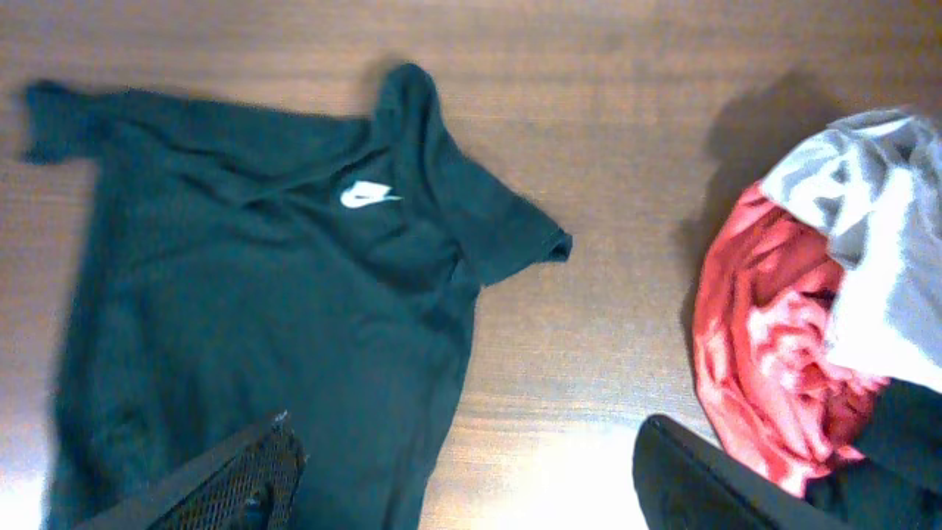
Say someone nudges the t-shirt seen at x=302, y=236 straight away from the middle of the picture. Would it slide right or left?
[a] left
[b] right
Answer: [a]
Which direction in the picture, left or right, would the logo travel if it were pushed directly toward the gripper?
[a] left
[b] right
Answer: [b]
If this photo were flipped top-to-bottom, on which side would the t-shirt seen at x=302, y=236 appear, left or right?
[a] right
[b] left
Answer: [b]
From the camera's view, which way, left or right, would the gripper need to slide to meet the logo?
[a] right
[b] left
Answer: [b]
